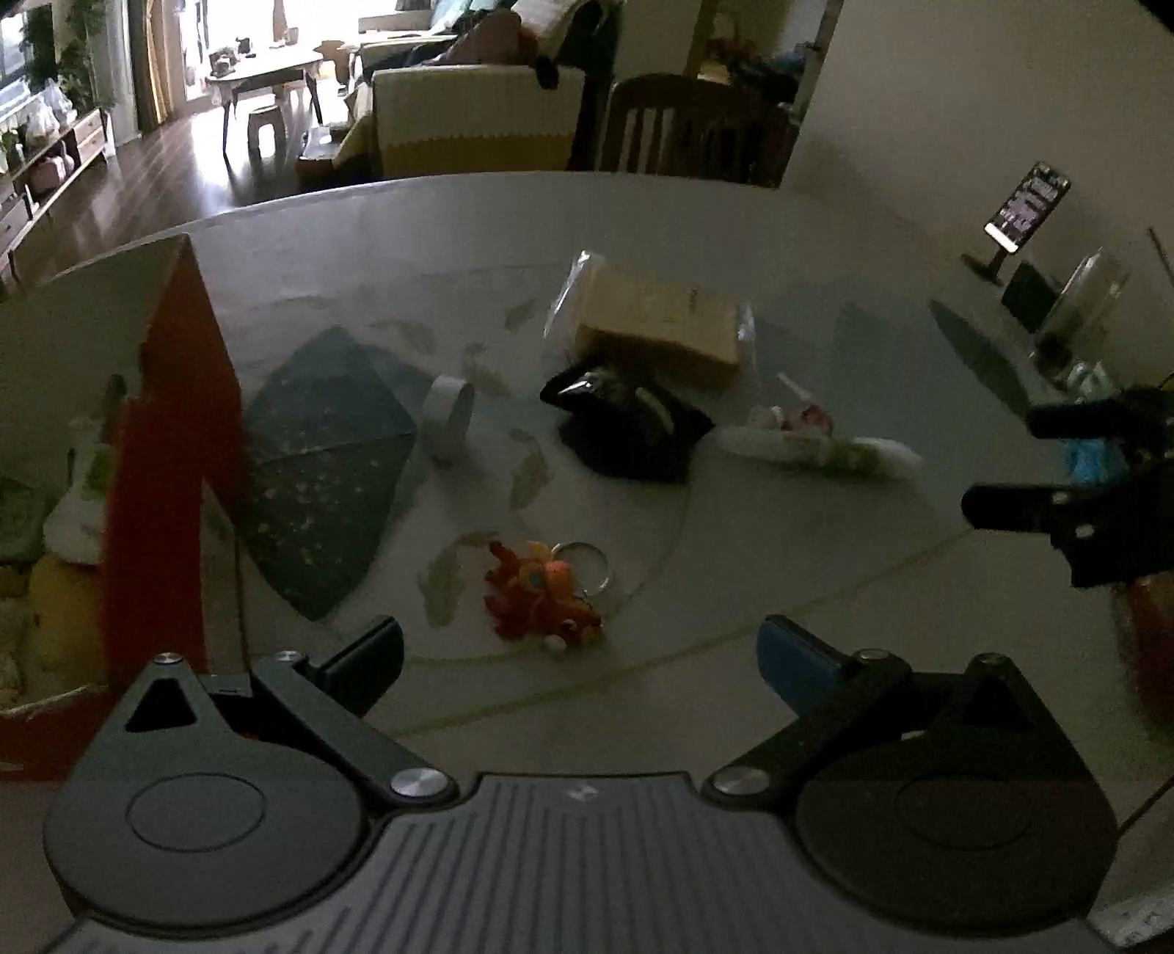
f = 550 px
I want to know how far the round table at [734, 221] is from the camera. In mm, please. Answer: around 490 millimetres
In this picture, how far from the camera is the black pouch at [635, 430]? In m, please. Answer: around 0.267 metres
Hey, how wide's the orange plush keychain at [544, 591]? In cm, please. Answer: around 4.3 centimetres
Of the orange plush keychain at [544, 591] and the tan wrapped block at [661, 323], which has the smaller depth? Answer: the orange plush keychain
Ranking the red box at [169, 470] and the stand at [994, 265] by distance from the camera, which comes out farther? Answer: the stand
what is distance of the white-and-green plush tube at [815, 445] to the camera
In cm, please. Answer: around 28.6 centimetres
